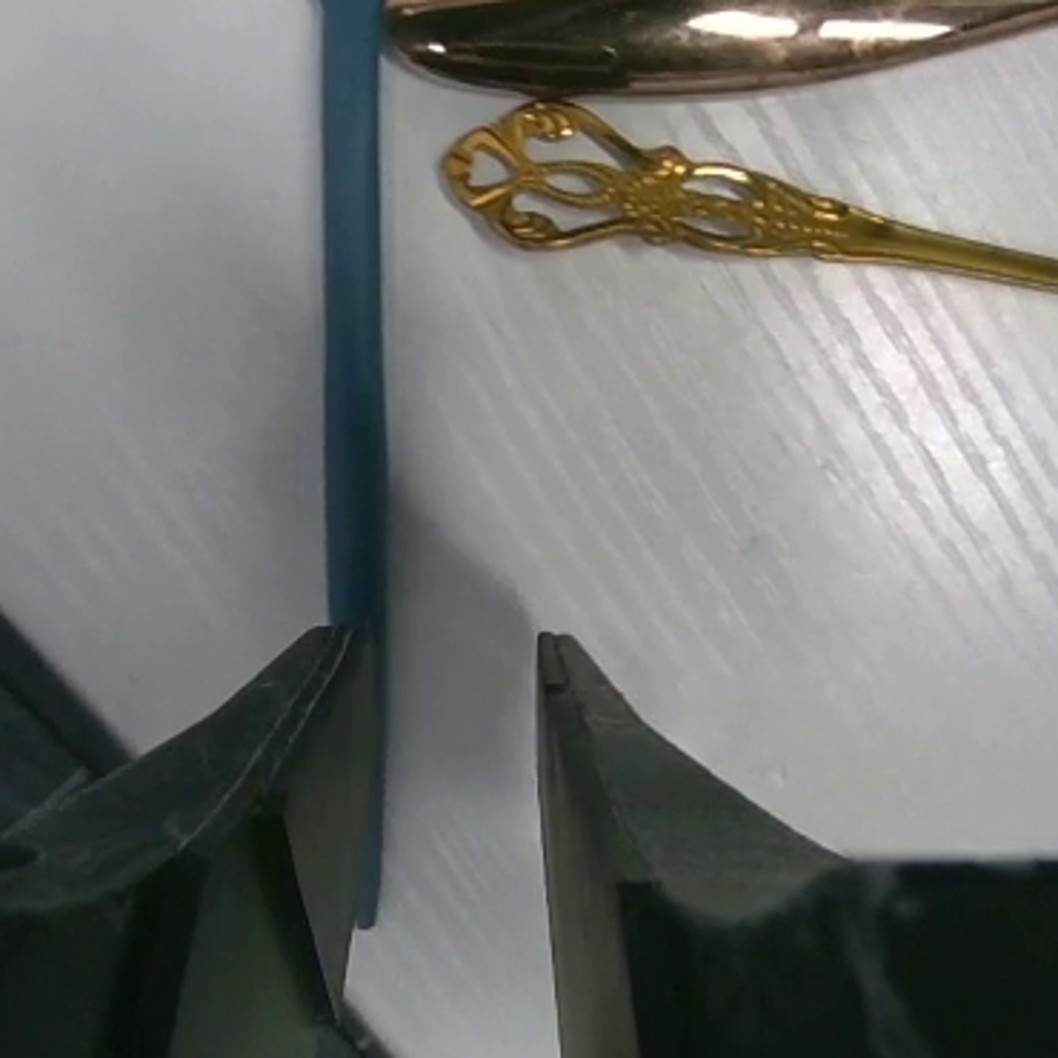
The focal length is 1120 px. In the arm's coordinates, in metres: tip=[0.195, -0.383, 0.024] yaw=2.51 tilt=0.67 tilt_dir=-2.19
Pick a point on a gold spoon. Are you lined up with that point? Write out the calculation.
Gold spoon: at (659, 198)
Spot straight below the gripper: (453, 622)
Error right in the image: about 0.028 m
Error up in the image: about 0.059 m
Image right, in the arm's axes = (cos(yaw), sin(yaw)) = (cos(2.51), sin(2.51)) = (-0.807, 0.590)
Image up, in the arm's axes = (-sin(yaw), cos(yaw)) = (-0.590, -0.807)
Move = error right * image right + error up * image up = 0.028 * (-0.807, 0.590) + 0.059 * (-0.590, -0.807) = (-0.057, -0.031) m
Target = tip + move = (0.195, -0.383) + (-0.057, -0.031) = (0.138, -0.414) m
Length of the move = sqrt((-0.057)^2 + (-0.031)^2) = 0.065 m
Lined up (within 0.02 m)? 0.065 >= 0.02, so no
